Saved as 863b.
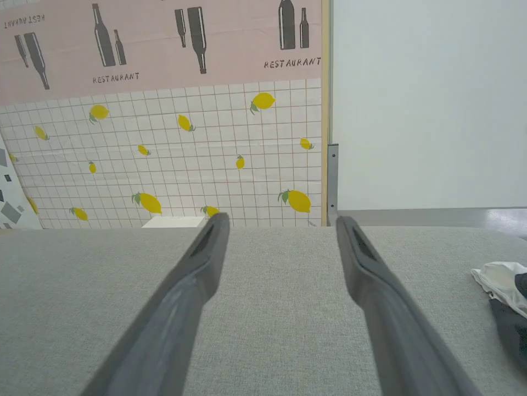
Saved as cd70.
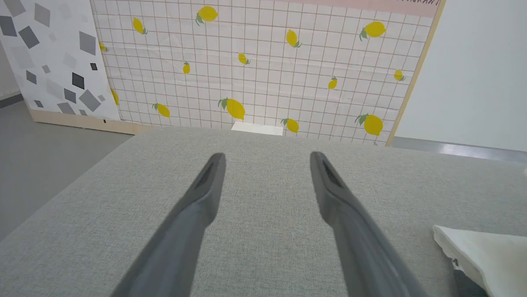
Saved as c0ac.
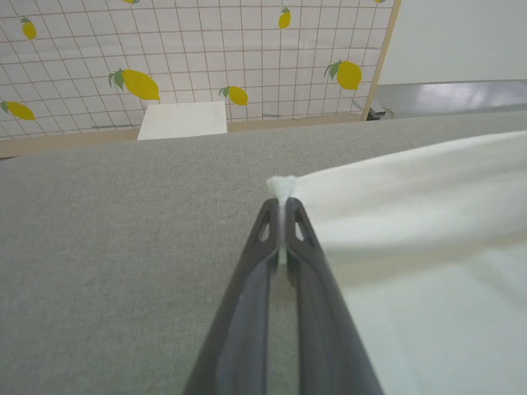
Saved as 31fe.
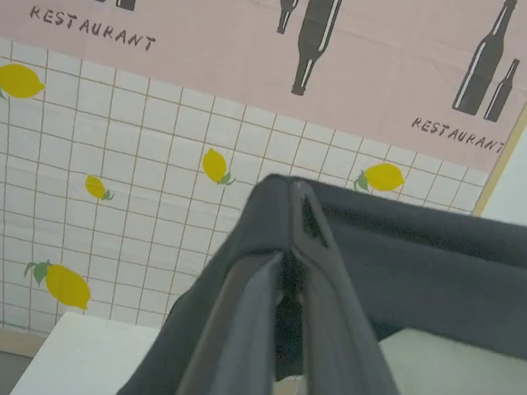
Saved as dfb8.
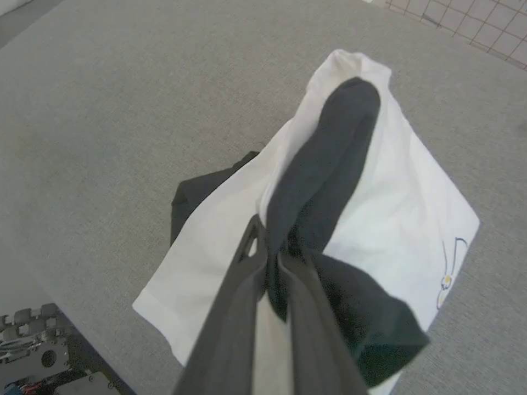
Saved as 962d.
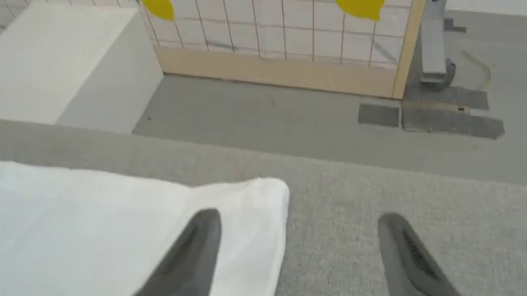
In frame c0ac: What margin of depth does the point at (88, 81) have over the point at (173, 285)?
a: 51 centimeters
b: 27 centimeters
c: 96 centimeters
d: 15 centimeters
a
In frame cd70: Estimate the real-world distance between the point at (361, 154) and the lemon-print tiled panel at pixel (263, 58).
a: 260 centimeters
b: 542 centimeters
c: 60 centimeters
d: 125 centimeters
c
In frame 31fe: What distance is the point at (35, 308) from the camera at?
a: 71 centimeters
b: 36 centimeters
a
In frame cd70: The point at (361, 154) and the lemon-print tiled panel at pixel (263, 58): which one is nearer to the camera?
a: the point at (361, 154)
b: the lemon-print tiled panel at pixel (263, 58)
a
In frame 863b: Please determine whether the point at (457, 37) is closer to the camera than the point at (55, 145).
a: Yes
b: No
a
